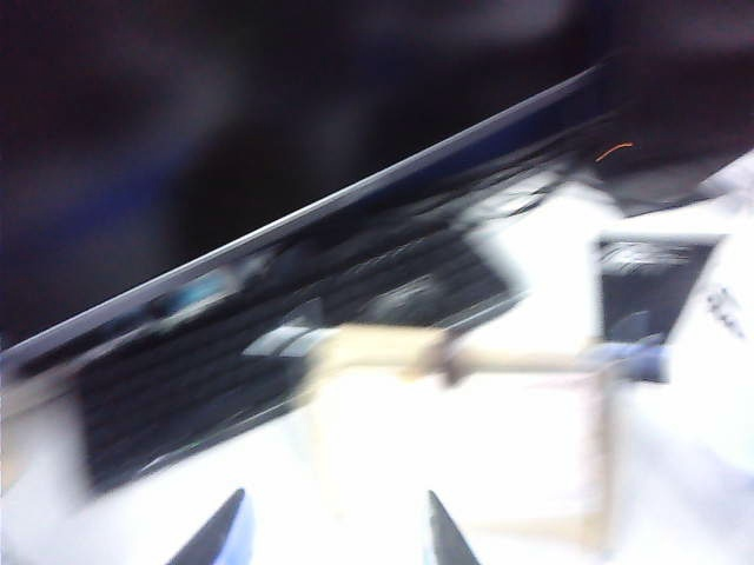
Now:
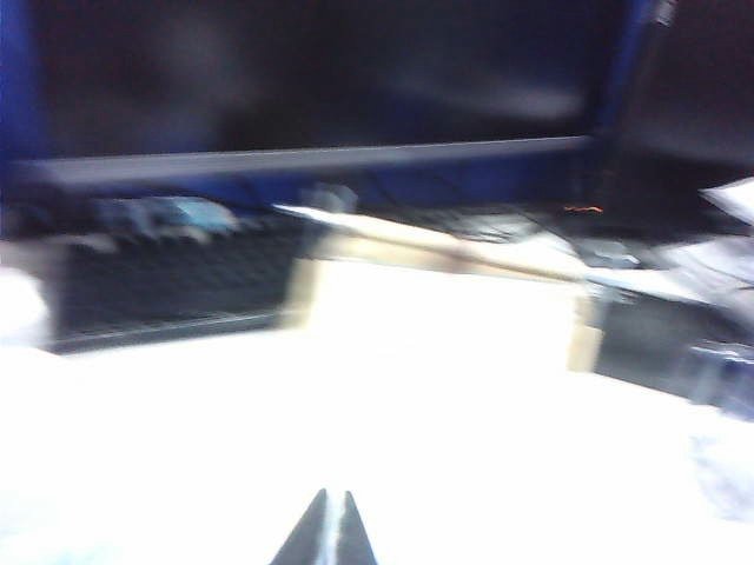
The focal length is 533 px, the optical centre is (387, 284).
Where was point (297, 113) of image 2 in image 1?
[255, 181]
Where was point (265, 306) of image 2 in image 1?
[283, 388]
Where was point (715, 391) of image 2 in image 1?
out of view
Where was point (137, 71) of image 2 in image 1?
[63, 216]
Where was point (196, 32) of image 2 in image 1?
[108, 152]
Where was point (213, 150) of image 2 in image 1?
[178, 253]
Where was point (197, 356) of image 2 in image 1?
[230, 454]
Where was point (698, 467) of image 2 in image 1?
out of view
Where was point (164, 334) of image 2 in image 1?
[192, 443]
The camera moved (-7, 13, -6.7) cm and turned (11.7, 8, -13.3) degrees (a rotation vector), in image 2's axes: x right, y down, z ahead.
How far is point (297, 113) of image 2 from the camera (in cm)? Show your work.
In image 1: (255, 181)
Lens distortion: small
Corrected for the turn = (255, 181) rotated by (-11.7, -8, 13.3) degrees = (193, 252)
Shift in y = 252 − 113 = 139 px
Pixels from centre = 252 − 284 = -32 px
Depth = (focal length × move down − pixels from centre × move ahead) / shift = (533 × 13 − (-32) × (-6.7)) / 139 = (6929 − 214.4) / 139 = 6714.6 / 139 = 48.3 cm
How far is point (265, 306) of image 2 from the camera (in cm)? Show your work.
In image 1: (283, 388)
Lens distortion: small
Corrected for the turn = (283, 388) rotated by (-11.7, -8, 13.3) degrees = (157, 474)
Shift in y = 474 − 306 = 168 px
Pixels from centre = 474 − 284 = 190 px
Depth = (focal length × move down − pixels from centre × move ahead) / shift = (533 × 13 − 190 × (-6.7)) / 168 = (6929 − (-1273)) / 168 = 8202 / 168 = 48.8 cm
